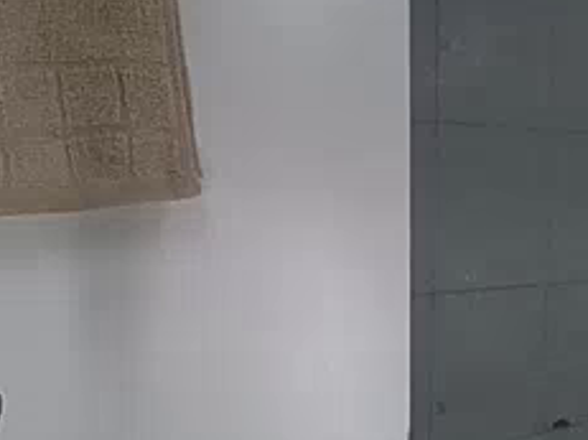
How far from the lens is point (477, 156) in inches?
58.99

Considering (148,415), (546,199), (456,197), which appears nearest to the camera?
(148,415)

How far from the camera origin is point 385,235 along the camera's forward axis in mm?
346

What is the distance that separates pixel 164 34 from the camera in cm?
27.3

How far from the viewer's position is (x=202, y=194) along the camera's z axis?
0.289 metres

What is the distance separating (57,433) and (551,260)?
1613mm

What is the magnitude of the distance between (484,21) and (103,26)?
1.430m

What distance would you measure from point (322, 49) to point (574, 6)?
161.3cm

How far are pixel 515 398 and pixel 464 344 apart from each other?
0.253m

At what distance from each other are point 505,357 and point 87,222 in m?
1.512

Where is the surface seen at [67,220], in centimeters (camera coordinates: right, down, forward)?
(-11.0, 0.0, 25.6)

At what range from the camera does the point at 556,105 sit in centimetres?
163.7

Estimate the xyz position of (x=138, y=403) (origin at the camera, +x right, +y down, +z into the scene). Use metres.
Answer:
(-0.080, 0.095, 0.273)

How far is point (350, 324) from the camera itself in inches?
13.21

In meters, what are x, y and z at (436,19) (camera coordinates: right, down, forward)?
(0.339, -0.489, 1.427)

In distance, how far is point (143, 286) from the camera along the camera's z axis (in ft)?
0.900

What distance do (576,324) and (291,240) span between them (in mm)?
1632

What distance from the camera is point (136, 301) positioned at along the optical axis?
272 millimetres

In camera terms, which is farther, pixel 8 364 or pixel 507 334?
pixel 507 334

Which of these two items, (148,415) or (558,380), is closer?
(148,415)

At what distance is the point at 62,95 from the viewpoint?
251 millimetres

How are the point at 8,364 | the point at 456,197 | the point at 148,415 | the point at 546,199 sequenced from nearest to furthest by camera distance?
1. the point at 8,364
2. the point at 148,415
3. the point at 456,197
4. the point at 546,199

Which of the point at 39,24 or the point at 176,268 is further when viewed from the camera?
the point at 176,268
